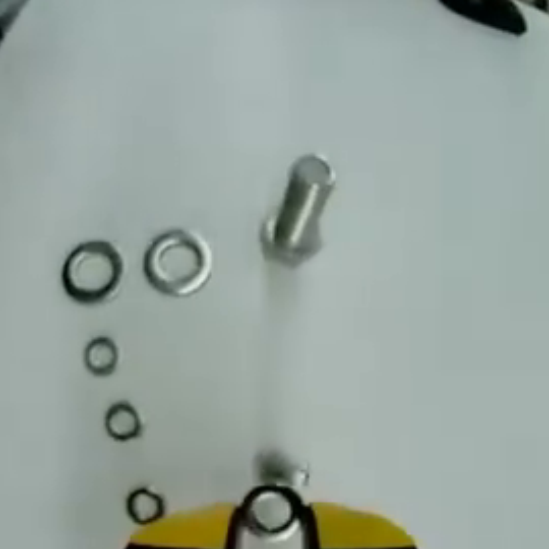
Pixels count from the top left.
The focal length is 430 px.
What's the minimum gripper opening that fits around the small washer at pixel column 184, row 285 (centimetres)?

approximately 3.4 centimetres

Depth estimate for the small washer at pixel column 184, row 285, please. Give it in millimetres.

approximately 216 millimetres

